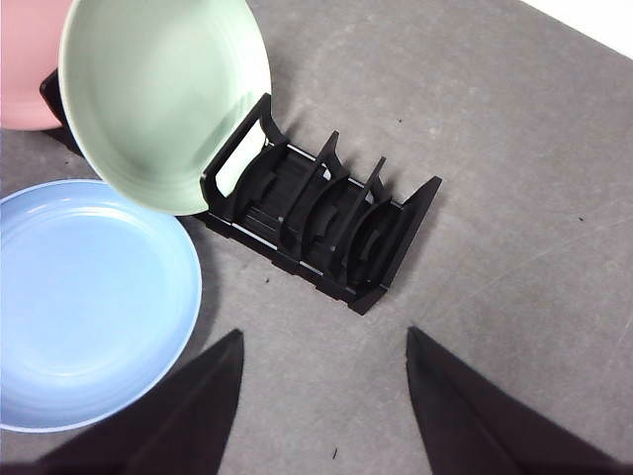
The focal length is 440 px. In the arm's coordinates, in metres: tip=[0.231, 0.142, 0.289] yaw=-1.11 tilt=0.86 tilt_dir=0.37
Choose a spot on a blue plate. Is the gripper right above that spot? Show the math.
Blue plate: pixel (84, 303)
Where the gripper would land: (286, 428)
Error right in the image ~ -0.172 m
Error up in the image ~ 0.091 m
Image right, in the arm's axes = (cos(yaw), sin(yaw)) = (cos(-1.11), sin(-1.11)) = (0.445, -0.896)
Image up, in the arm's axes = (-sin(yaw), cos(yaw)) = (0.896, 0.445)
Move = error right * image right + error up * image up = -0.172 * (0.445, -0.896) + 0.091 * (0.896, 0.445) = (0.005, 0.195) m
Goal = tip + move = (0.231, 0.142) + (0.005, 0.195) = (0.236, 0.337) m
Distance to move = sqrt(0.005**2 + 0.195**2) = 0.195 m
Lined up (within 0.02 m)? 0.195 >= 0.02, so no
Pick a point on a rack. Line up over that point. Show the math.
Rack: pixel (325, 217)
Where the gripper would land: (286, 428)
Error right in the image ~ 0.028 m
Error up in the image ~ 0.185 m
Image right, in the arm's axes = (cos(yaw), sin(yaw)) = (cos(-1.11), sin(-1.11)) = (0.445, -0.896)
Image up, in the arm's axes = (-sin(yaw), cos(yaw)) = (0.896, 0.445)
Move = error right * image right + error up * image up = 0.028 * (0.445, -0.896) + 0.185 * (0.896, 0.445) = (0.178, 0.057) m
Goal = tip + move = (0.231, 0.142) + (0.178, 0.057) = (0.409, 0.199) m
Distance to move = sqrt(0.178**2 + 0.057**2) = 0.187 m
Lined up before moving (within 0.02 m)? 0.187 >= 0.02, so no
